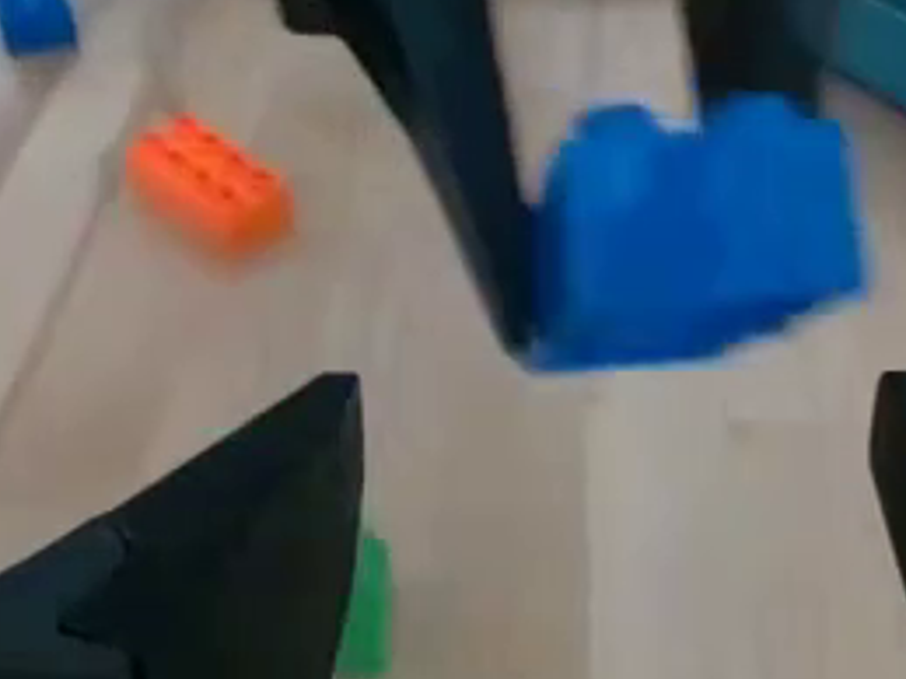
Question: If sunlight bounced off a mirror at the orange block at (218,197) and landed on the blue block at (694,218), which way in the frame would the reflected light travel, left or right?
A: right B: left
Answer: A

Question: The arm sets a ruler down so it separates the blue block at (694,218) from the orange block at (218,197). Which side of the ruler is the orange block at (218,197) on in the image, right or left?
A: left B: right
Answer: A

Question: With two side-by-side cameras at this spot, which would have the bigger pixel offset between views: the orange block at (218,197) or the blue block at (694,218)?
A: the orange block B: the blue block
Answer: B

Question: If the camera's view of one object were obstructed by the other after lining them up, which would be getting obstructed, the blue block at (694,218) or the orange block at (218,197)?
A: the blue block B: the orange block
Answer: B

